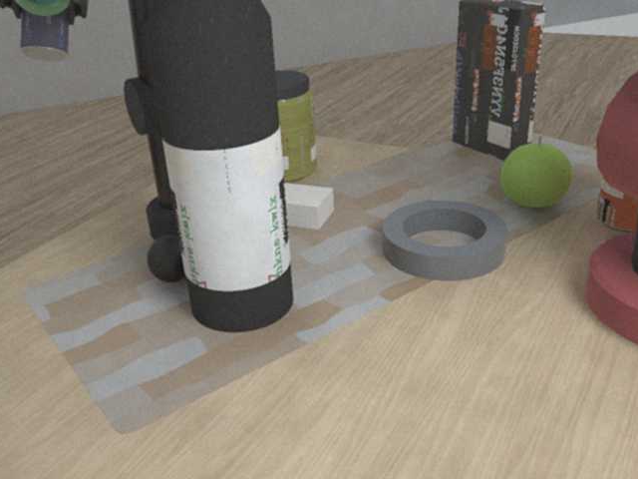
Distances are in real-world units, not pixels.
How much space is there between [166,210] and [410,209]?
0.790 feet

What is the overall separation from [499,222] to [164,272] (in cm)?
30.9

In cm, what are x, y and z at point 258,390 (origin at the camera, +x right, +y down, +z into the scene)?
(-4.3, 10.7, 47.3)

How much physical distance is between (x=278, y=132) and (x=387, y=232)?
6.85 inches

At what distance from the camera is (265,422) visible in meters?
0.445

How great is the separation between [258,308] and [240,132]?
0.480 ft

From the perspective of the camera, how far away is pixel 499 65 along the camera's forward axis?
0.776m

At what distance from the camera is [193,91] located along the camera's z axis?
0.441m

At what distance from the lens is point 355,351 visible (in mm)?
507

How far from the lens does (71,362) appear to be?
509 mm

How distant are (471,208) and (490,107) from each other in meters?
0.206

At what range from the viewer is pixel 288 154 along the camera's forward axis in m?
0.770

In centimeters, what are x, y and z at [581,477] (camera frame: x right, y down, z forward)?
(15.2, 13.8, 39.6)

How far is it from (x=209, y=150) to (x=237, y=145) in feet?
0.064

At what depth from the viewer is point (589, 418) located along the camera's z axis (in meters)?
0.437

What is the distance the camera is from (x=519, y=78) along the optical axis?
30.14 inches

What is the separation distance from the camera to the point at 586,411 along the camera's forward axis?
0.443 m

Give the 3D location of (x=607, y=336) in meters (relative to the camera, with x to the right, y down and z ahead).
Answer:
(0.215, 0.073, 0.510)
